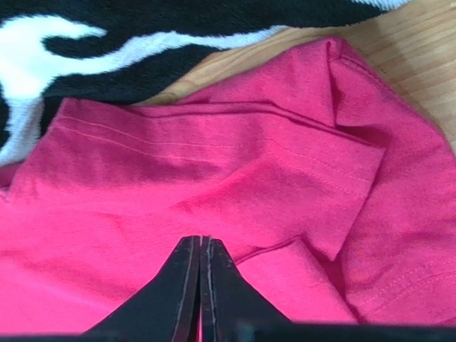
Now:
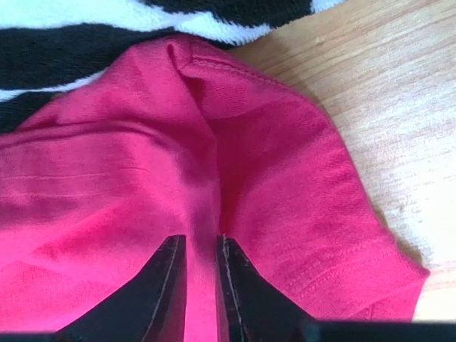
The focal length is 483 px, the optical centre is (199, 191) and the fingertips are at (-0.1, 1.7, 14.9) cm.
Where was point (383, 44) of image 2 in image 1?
out of view
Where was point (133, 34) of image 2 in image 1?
out of view
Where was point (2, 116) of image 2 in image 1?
[167, 62]
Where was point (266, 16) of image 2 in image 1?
out of view
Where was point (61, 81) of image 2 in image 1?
[223, 30]
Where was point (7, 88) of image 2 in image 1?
[180, 31]
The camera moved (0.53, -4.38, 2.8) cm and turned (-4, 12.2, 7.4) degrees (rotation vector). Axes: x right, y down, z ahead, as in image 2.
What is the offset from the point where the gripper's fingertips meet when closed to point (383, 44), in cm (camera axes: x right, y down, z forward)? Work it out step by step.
Match in image 1: out of view, so can't triangulate
Depth ~ 16.9 cm
Right of the camera = (x - centre x) * depth / focal length = (383 - 199) * 16.9 / 483 = 6.4 cm
Down from the camera = (y - centre y) * depth / focal length = (44 - 191) * 16.9 / 483 = -5.1 cm
Offset = (right, down, depth) - fingertips = (6.4, -5.1, 16.9) - (-0.1, 1.7, 14.9) = (6.5, -6.8, 2.0) cm
Would closing now pinch that exact spot? no
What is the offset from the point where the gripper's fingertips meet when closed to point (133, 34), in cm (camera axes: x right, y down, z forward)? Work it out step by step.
Match in image 1: out of view, so can't triangulate
Depth ~ 14.1 cm
Right of the camera = (x - centre x) * depth / focal length = (133 - 199) * 14.1 / 483 = -1.9 cm
Down from the camera = (y - centre y) * depth / focal length = (34 - 191) * 14.1 / 483 = -4.6 cm
Offset = (right, down, depth) - fingertips = (-1.9, -4.6, 14.1) - (-0.1, 1.7, 14.9) = (-1.8, -6.3, -0.8) cm
Would closing now pinch that exact spot? no
